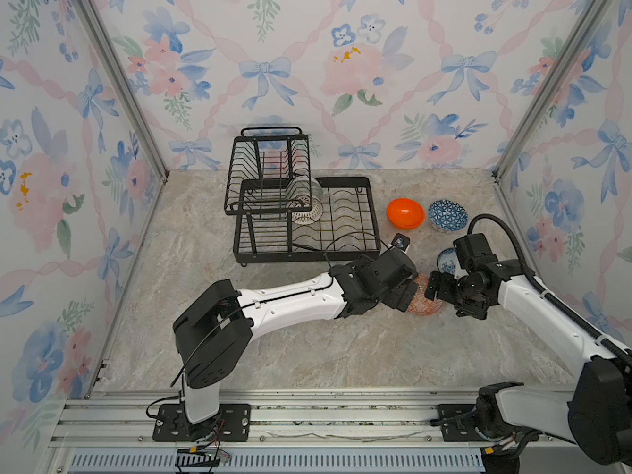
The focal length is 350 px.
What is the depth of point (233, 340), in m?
0.438
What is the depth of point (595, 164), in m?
0.850
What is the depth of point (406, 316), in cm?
91.0
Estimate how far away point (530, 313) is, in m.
0.540
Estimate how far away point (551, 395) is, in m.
0.543
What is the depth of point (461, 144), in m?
1.173
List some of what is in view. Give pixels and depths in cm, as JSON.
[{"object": "green geometric pattern bowl", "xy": [314, 188], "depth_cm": 109.6}, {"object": "blue triangle pattern bowl", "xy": [444, 215], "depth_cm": 109.3}, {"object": "orange plastic bowl", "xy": [402, 214], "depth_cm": 108.0}]
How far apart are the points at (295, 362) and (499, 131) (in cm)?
93.3
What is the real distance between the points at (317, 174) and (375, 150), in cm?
21.3
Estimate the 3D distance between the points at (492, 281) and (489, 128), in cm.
67.5
